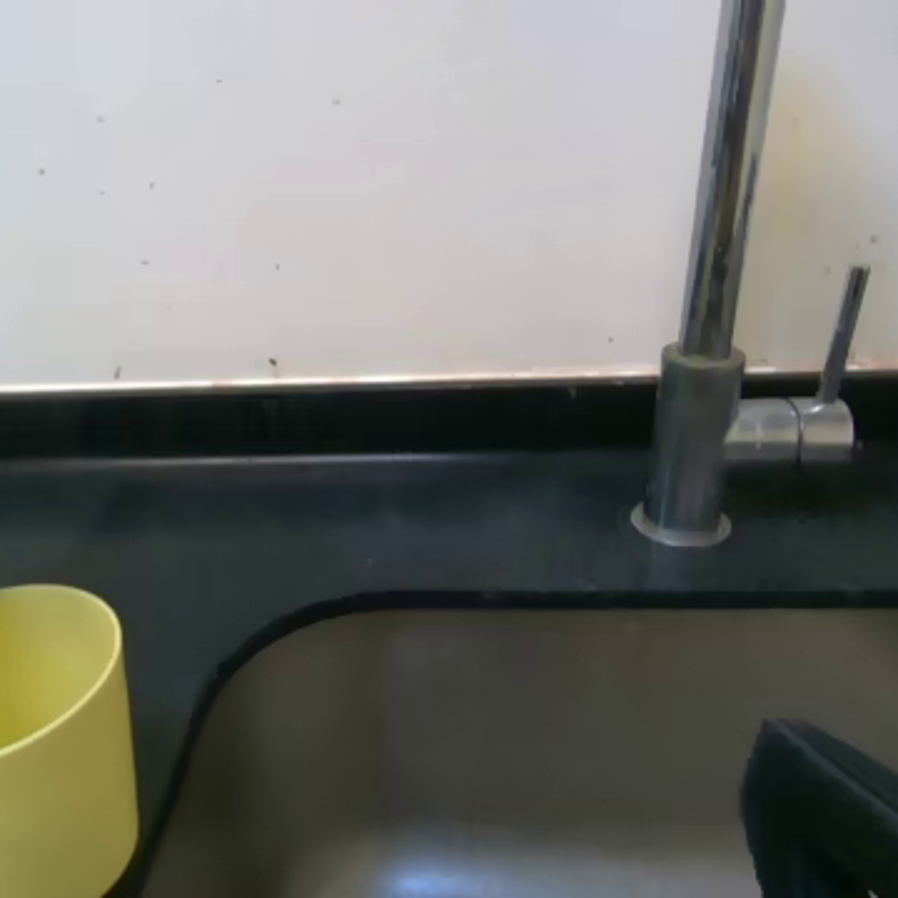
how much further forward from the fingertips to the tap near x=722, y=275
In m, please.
0.30m
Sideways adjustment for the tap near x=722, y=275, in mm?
right 164mm
